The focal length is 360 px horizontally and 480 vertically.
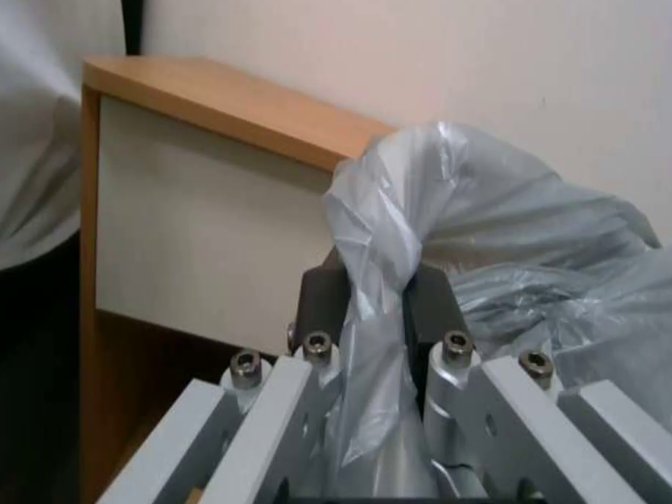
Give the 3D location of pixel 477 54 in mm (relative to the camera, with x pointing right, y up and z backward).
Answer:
(236, 246, -596)

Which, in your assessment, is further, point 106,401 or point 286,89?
point 286,89

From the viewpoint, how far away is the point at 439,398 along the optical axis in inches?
3.76

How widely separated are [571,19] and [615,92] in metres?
0.132

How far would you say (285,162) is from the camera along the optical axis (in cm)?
28.8

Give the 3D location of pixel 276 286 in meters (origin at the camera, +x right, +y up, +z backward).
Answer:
(-0.054, -0.023, -0.326)

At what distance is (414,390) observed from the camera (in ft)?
0.345

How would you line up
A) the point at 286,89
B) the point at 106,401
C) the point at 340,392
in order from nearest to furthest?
1. the point at 340,392
2. the point at 106,401
3. the point at 286,89

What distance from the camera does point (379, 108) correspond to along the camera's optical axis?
61.3 cm

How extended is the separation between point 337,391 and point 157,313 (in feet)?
0.943

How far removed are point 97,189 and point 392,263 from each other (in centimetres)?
28.1

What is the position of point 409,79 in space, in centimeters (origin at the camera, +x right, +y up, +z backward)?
(12.4, 21.7, -60.3)

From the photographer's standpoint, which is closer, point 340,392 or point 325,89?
point 340,392

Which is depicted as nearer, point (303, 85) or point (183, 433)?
point (183, 433)

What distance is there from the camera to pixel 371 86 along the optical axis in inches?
23.73

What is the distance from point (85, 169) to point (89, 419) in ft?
0.664

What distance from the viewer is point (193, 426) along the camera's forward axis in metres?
0.076

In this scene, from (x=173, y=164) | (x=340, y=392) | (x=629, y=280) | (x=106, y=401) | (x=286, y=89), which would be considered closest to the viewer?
(x=340, y=392)

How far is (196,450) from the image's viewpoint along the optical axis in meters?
0.074

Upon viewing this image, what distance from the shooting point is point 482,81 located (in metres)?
0.608

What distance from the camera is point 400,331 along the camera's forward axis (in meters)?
0.112

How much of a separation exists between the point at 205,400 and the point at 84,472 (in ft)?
1.404

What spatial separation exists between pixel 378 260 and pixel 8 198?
341 millimetres
